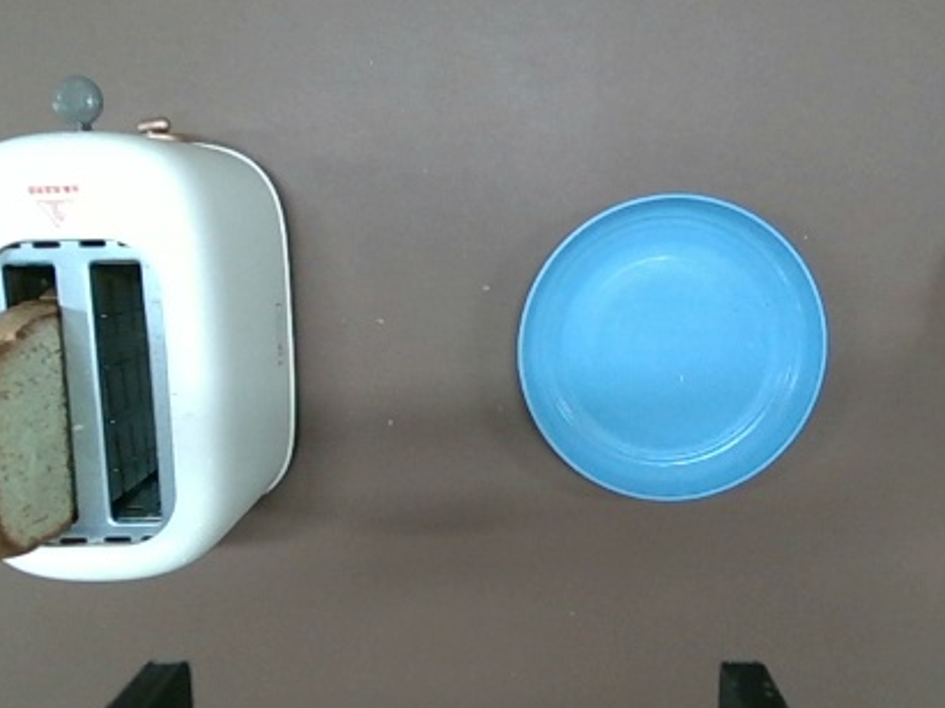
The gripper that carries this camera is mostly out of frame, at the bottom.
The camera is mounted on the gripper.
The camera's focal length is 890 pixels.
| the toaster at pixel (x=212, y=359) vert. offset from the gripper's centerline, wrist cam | 30 mm up. |
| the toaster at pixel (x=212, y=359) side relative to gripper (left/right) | Left. |
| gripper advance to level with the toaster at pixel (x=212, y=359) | 274 mm. |
